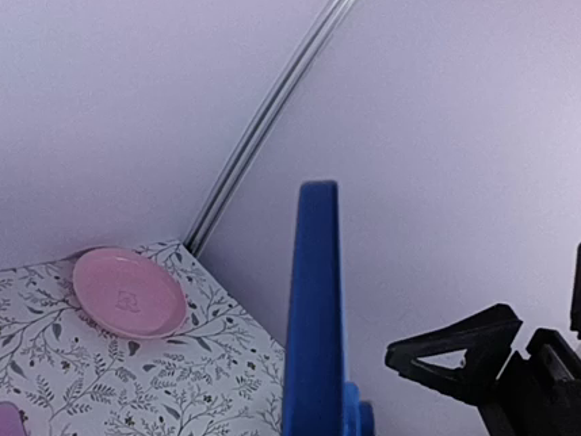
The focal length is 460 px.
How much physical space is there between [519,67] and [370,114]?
10.48 inches

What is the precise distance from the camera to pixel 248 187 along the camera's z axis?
912mm

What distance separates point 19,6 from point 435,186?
0.642 metres

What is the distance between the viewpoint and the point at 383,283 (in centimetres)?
78.3

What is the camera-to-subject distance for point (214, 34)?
64.6 cm

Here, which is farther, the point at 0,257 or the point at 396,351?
the point at 0,257

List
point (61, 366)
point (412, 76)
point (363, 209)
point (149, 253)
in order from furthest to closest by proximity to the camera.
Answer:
point (149, 253)
point (363, 209)
point (412, 76)
point (61, 366)

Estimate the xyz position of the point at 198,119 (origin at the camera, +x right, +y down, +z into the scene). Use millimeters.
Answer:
(-155, -163, 752)

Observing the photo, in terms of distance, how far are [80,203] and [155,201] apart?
0.161 meters

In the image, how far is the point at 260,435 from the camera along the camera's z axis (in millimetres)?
631

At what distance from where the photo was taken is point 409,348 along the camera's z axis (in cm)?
24.0

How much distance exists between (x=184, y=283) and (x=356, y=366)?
35.4 cm

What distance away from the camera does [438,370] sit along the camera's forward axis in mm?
251

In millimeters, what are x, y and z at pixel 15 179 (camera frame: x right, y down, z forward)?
(-364, -53, 539)

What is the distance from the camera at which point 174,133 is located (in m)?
0.728

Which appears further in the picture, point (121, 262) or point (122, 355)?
point (121, 262)

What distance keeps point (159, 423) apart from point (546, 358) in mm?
501

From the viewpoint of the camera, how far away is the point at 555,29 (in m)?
0.609

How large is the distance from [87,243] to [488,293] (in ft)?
2.190

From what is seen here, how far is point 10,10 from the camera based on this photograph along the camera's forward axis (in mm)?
392

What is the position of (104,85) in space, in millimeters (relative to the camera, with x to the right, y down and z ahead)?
(-246, -173, 562)

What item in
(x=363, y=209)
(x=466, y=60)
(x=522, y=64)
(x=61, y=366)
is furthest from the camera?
(x=363, y=209)

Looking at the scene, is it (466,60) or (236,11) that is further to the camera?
(466,60)
